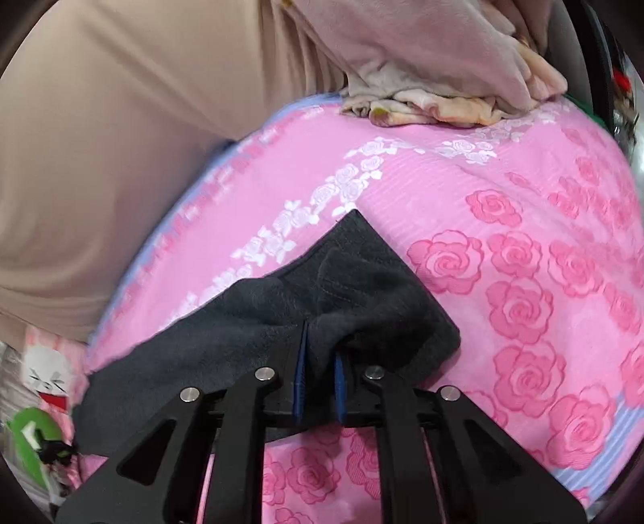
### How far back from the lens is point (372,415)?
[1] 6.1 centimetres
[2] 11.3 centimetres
1

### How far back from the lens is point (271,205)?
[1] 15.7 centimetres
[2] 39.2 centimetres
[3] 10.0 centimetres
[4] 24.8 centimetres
4

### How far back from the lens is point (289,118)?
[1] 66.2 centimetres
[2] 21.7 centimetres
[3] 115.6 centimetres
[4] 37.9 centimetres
4

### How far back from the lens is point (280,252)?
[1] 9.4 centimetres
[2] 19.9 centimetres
2

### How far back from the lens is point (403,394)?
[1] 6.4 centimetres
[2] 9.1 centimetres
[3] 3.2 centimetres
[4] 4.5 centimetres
1

